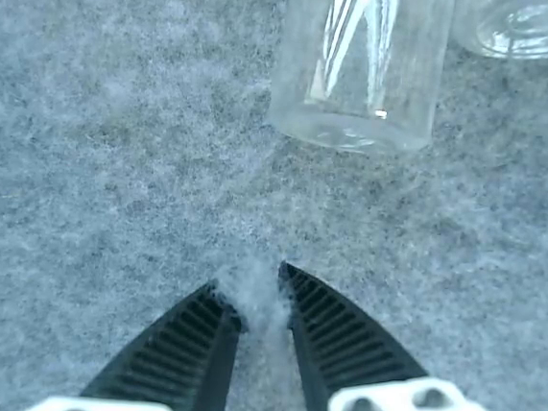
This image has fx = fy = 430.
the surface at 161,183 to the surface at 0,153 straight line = 55 mm.
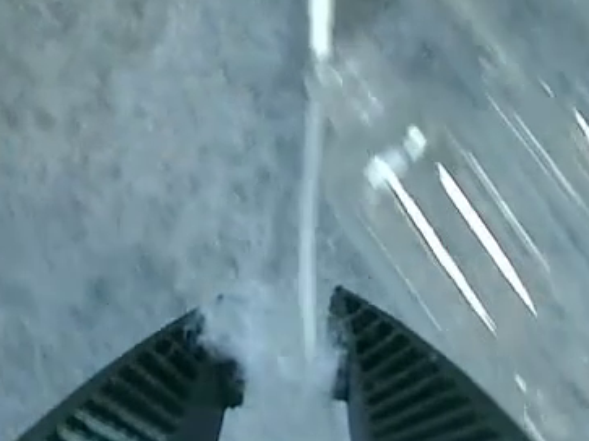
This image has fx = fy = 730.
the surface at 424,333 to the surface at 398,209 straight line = 35 mm.
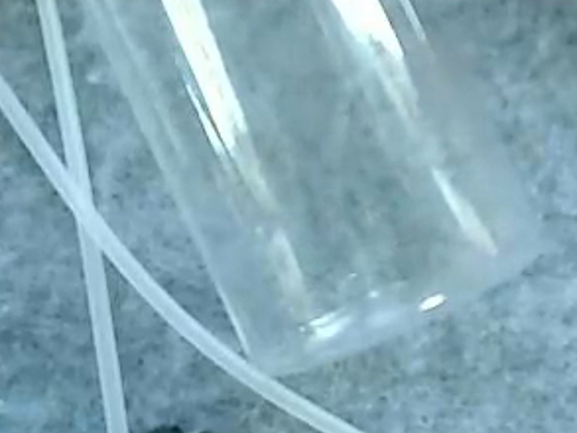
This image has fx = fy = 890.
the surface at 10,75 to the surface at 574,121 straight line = 91 mm.
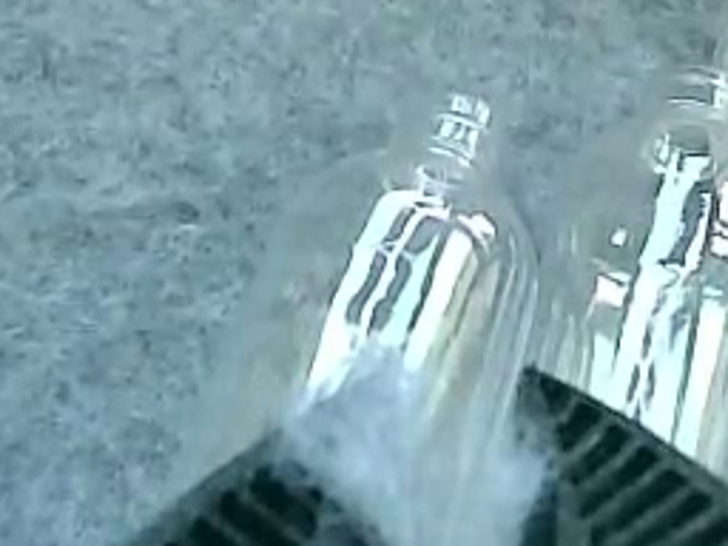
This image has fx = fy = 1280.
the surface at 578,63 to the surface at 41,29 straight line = 104 mm.
